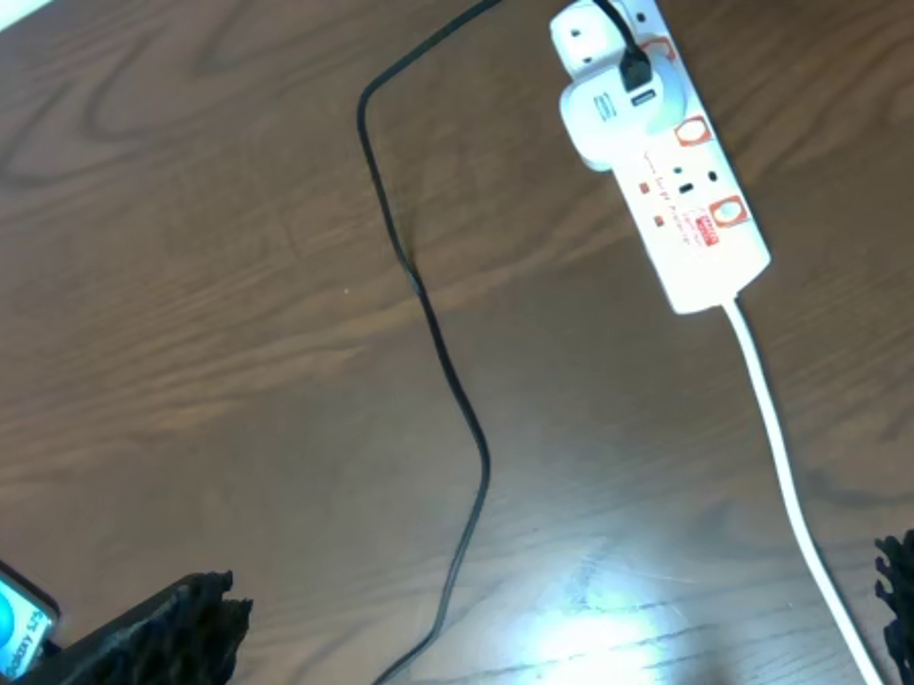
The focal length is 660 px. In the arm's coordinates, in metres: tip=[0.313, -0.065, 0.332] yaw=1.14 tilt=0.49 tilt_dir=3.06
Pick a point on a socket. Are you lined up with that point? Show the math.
Socket: pixel (674, 174)
Where the gripper would land: (631, 434)
Offset right in the picture ≈ 0.026 m
Offset up in the picture ≈ 0.161 m
Picture right, in the arm's axes = (cos(yaw), sin(yaw)) = (cos(1.14), sin(1.14)) = (0.418, 0.909)
Picture up, in the arm's axes = (-sin(yaw), cos(yaw)) = (-0.909, 0.418)
Move = offset right * picture right + offset up * picture up = 0.026 * (0.418, 0.909) + 0.161 * (-0.909, 0.418) = (-0.135, 0.091) m
Target = tip + move = (0.313, -0.065) + (-0.135, 0.091) = (0.178, 0.026) m
Length of the move = sqrt((-0.135)^2 + 0.091^2) = 0.163 m
Lined up (within 0.02 m)? 0.163 >= 0.02, so no
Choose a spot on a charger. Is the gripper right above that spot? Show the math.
Charger: pixel (439, 349)
Where the gripper would land: (631, 434)
Offset right in the picture ≈ -0.130 m
Offset up in the picture ≈ 0.056 m
Picture right, in the arm's axes = (cos(yaw), sin(yaw)) = (cos(1.14), sin(1.14)) = (0.418, 0.909)
Picture up, in the arm's axes = (-sin(yaw), cos(yaw)) = (-0.909, 0.418)
Move = offset right * picture right + offset up * picture up = -0.130 * (0.418, 0.909) + 0.056 * (-0.909, 0.418) = (-0.105, -0.095) m
Target = tip + move = (0.313, -0.065) + (-0.105, -0.095) = (0.208, -0.160) m
Length of the move = sqrt((-0.105)^2 + (-0.095)^2) = 0.142 m
Lined up (within 0.02 m)? 0.142 >= 0.02, so no
